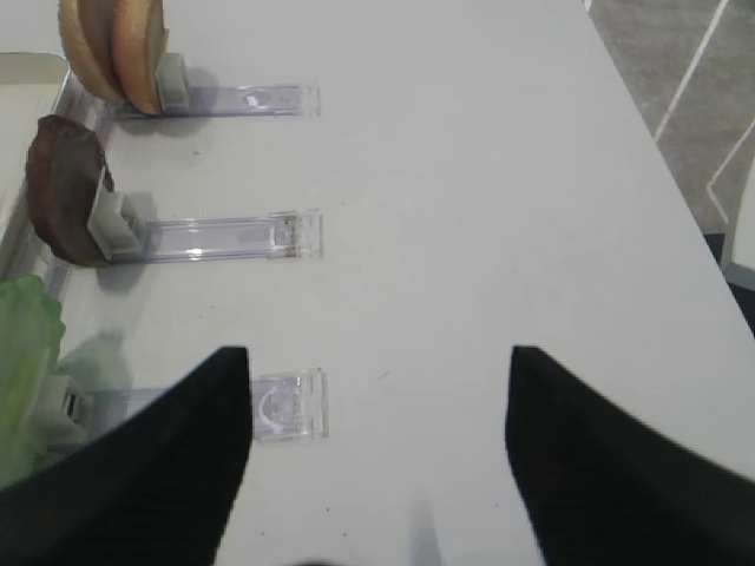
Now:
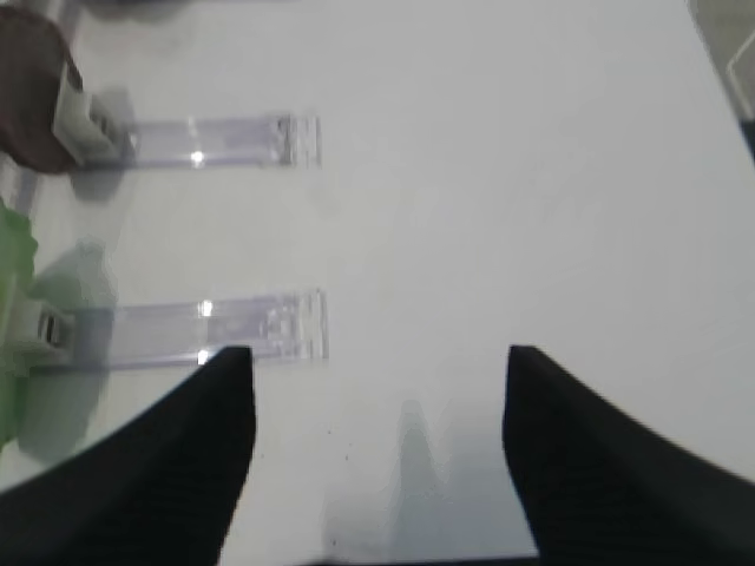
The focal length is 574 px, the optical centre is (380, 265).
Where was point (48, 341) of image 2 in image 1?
[69, 416]
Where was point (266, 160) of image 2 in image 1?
[273, 254]
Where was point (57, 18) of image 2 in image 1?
[95, 130]
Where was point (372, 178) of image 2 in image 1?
[370, 269]
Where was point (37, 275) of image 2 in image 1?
[61, 358]
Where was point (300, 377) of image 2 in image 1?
[302, 454]
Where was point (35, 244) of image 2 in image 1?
[64, 328]
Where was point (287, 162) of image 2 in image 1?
[292, 255]
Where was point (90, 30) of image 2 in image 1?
[120, 142]
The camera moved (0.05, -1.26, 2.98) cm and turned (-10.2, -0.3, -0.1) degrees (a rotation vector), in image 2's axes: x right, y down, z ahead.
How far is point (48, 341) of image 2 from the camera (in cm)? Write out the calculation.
Match in image 1: (69, 416)
Lens distortion: small
With the camera's turn undone = (69, 416) rotated by (10.2, 0.3, 0.1) degrees = (82, 310)
Disparity in x = 82 − 48 = 34 px
Pixels from centre = 82 − 380 = -298 px
Depth = (focal length × move right − pixels from centre × move ahead) / disparity = (574 × 0.05 − (-298) × 2.98) / 34 = (28.7 − (-888.04)) / 34 = 916.74 / 34 = 27.0 cm
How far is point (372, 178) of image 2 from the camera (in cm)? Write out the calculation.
Match in image 1: (370, 269)
Lens distortion: small
With the camera's turn undone = (370, 269) rotated by (10.2, 0.3, 0.1) degrees = (373, 166)
Disparity in y = 166 − 178 = -12 px
Pixels from centre = 166 − 265 = -99 px
Depth = (focal length × move down − pixels from centre × move ahead) / disparity = (574 × (-1.26) − (-99) × 2.98) / (-12) = (-723.24 − (-295.02)) / (-12) = -428.22 / (-12) = 35.7 cm
